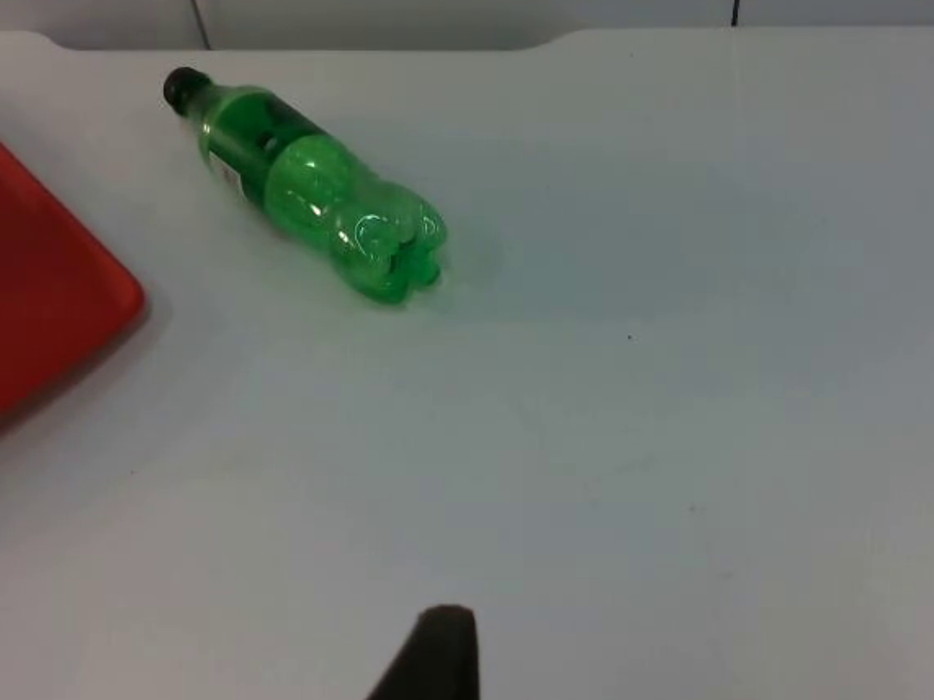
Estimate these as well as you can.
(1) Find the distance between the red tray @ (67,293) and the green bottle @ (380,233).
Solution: About 19.0 centimetres
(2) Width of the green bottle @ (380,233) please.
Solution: About 5.8 centimetres
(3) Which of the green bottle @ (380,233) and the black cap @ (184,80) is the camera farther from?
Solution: The black cap
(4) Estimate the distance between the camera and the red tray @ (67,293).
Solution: About 56.9 centimetres
